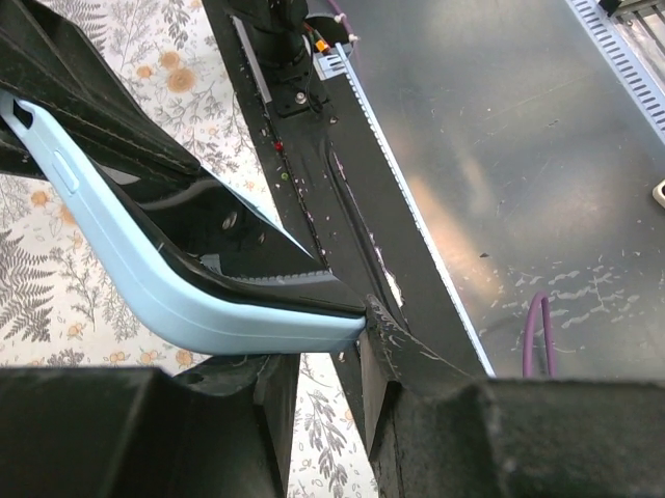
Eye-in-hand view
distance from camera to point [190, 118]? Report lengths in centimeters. 54.0 cm
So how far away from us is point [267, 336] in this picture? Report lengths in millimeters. 91 mm
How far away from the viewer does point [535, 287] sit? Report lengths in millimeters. 467 mm
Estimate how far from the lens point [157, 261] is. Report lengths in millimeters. 80 mm
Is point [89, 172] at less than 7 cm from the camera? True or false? false
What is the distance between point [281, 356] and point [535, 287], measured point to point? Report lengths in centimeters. 44.7 cm
